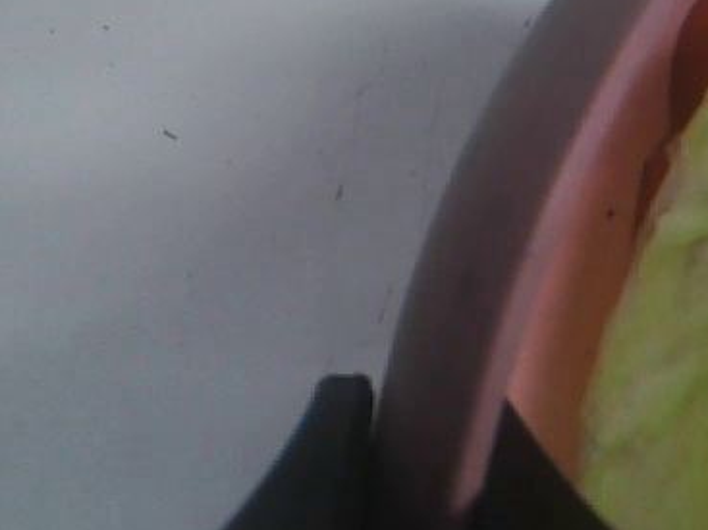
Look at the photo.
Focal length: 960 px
Question: the depth at the point at 479,222?
Answer: The point at 479,222 lies at roughly 3.8 inches from the camera.

Question: Which sits further from the lens, the point at 276,490 or the point at 22,170?
Answer: Of the point at 22,170 and the point at 276,490, the camera is farther from the point at 22,170.

Question: What distance is the point at 350,436 from the camera at?
Answer: From the lens, the point at 350,436 is about 3.9 inches away.

Question: Check whether the distance from the camera to the point at 448,475 exceeds 2 inches. True or false?
Answer: true

Question: Estimate the distance between the camera and the point at 180,309.
Answer: The point at 180,309 lies at roughly 10.2 inches from the camera.

Question: Find the depth of the point at 51,33.
Answer: The range from the camera to the point at 51,33 is 8.7 inches.

